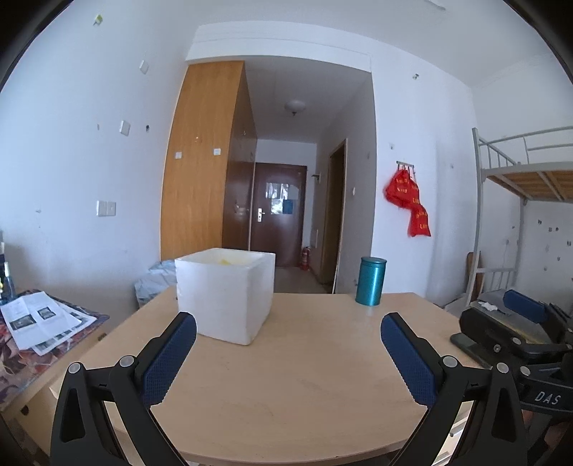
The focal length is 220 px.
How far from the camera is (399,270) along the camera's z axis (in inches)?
73.12

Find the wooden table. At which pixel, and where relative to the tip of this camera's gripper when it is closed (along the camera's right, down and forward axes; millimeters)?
(294, 387), offset (10, 180, 164)

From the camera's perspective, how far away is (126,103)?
88.1cm

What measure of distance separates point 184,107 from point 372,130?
5.795 feet

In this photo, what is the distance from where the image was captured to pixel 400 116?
1.644 m

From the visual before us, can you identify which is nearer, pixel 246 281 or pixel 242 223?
pixel 246 281

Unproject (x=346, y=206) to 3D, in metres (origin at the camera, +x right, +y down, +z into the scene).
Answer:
(0.681, -0.500, 2.479)

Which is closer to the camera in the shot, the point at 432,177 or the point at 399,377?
the point at 399,377

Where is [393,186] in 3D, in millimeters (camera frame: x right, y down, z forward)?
(887, -527, 1655)

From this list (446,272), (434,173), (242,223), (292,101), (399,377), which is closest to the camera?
(399,377)

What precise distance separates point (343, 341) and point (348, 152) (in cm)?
241.6

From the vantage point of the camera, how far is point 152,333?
388 mm

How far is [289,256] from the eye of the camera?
4464 millimetres

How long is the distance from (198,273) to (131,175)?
1.312 m

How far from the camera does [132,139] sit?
3.558ft

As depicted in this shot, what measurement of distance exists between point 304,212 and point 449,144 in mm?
3030

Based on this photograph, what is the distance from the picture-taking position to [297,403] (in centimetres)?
25.9

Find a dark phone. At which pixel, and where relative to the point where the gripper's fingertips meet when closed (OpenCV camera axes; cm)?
[466,346], offset (40.4, 18.5, 20.9)

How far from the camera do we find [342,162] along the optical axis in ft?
9.488

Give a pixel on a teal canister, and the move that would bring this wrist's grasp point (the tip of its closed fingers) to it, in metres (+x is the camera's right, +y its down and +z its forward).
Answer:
(371, 281), offset (0.260, 0.067, 0.518)

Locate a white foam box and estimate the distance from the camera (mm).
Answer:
(226, 294), 393 mm
